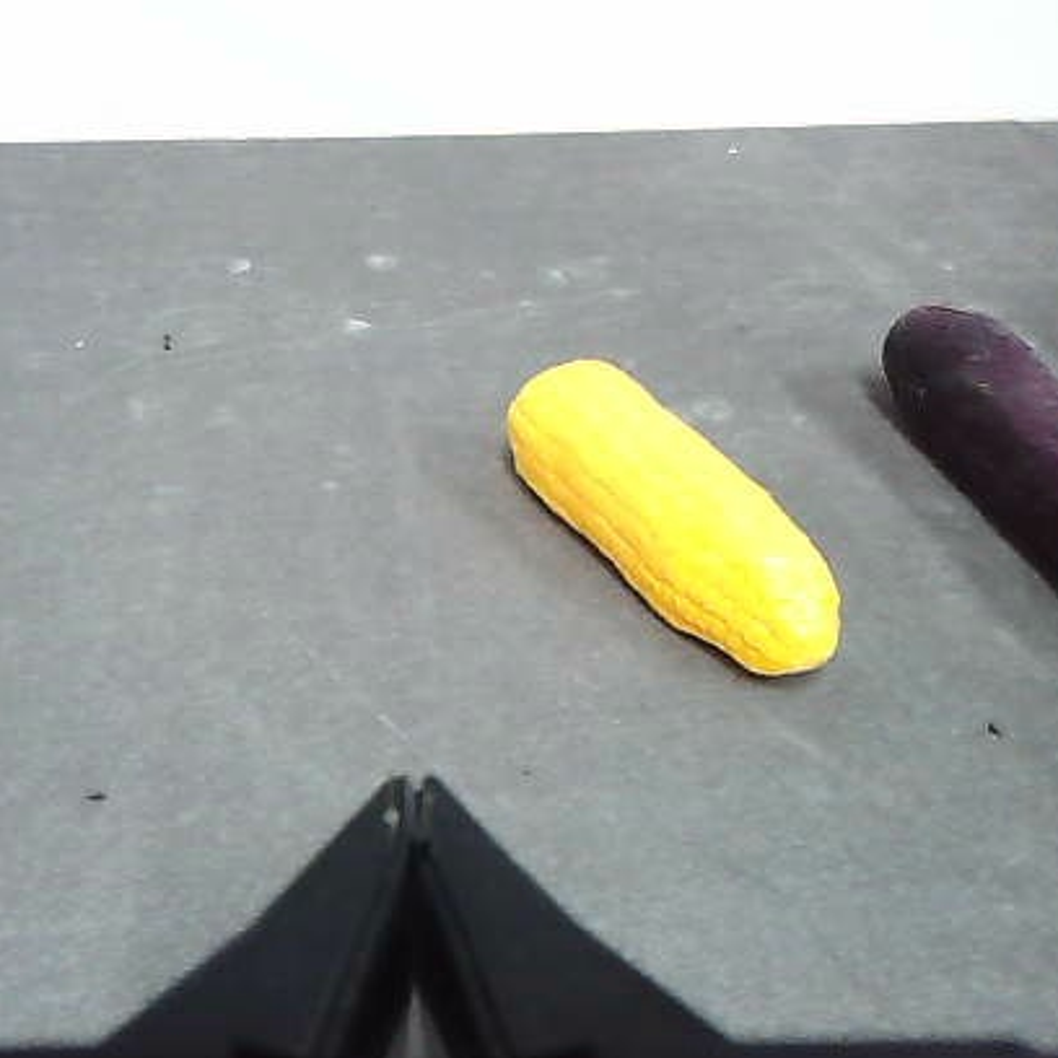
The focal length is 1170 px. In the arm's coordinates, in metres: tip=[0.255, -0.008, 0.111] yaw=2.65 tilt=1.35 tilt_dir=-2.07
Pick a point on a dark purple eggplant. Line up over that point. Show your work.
Dark purple eggplant: at (1035, 449)
Where the gripper would land: below the image
Offset right in the image: about 0.185 m
Offset up in the image: about 0.215 m
Image right, in the arm's axes = (cos(yaw), sin(yaw)) = (cos(2.65), sin(2.65)) = (-0.882, 0.472)
Image up, in the arm's axes = (-sin(yaw), cos(yaw)) = (-0.472, -0.882)
Move = offset right * image right + offset up * image up = 0.185 * (-0.882, 0.472) + 0.215 * (-0.472, -0.882) = (-0.265, -0.102) m
New position = tip + move = (0.255, -0.008) + (-0.265, -0.102) = (-0.010, -0.110) m
Distance to move = sqrt((-0.265)^2 + (-0.102)^2) = 0.284 m
Already lined up (within 0.02 m)? 0.284 >= 0.02, so no
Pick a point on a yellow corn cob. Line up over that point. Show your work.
Yellow corn cob: at (675, 514)
Where the gripper would land: below the image
Offset right in the image: about 0.072 m
Offset up in the image: about 0.177 m
Image right, in the arm's axes = (cos(yaw), sin(yaw)) = (cos(2.65), sin(2.65)) = (-0.882, 0.472)
Image up, in the arm's axes = (-sin(yaw), cos(yaw)) = (-0.472, -0.882)
Move = offset right * image right + offset up * image up = 0.072 * (-0.882, 0.472) + 0.177 * (-0.472, -0.882) = (-0.147, -0.122) m
New position = tip + move = (0.255, -0.008) + (-0.147, -0.122) = (0.108, -0.130) m
Distance to move = sqrt((-0.147)^2 + (-0.122)^2) = 0.191 m
Already lined up (within 0.02 m)? 0.191 >= 0.02, so no
